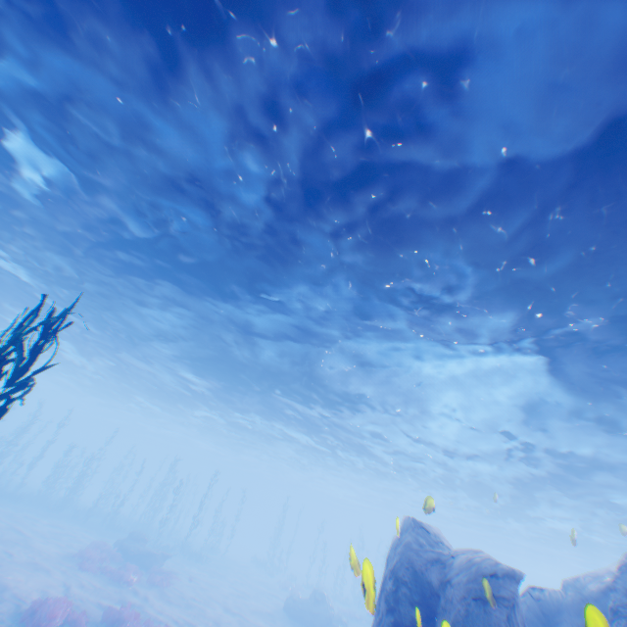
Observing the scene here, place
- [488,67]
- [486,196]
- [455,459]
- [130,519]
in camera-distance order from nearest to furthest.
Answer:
[488,67] < [486,196] < [455,459] < [130,519]

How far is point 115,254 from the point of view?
13562 mm

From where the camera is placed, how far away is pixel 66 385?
50562mm

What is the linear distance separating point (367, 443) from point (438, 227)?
873 inches

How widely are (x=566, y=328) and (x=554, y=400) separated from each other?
499cm

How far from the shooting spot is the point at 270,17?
5.55 meters

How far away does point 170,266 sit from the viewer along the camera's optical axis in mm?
13078

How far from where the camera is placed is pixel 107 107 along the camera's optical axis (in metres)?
7.95

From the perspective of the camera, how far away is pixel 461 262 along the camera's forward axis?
8.58m

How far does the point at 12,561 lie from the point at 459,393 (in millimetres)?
24235

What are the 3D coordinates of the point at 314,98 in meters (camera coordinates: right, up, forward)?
(0.03, 4.39, 6.39)

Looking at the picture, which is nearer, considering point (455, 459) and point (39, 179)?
point (39, 179)

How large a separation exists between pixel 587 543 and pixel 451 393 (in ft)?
111

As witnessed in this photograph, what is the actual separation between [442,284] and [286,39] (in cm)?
708

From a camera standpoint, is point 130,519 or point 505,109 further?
point 130,519

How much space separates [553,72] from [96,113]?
33.2 ft

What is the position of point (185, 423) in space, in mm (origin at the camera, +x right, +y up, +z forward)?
(-18823, -16227, 46156)

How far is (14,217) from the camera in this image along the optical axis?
44.4 ft

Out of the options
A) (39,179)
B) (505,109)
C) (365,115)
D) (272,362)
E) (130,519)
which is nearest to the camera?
(505,109)

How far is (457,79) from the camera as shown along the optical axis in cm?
550

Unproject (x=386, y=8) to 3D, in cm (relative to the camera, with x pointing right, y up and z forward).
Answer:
(117, 491, 504)

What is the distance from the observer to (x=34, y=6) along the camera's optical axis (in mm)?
6543

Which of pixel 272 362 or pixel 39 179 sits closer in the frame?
pixel 39 179
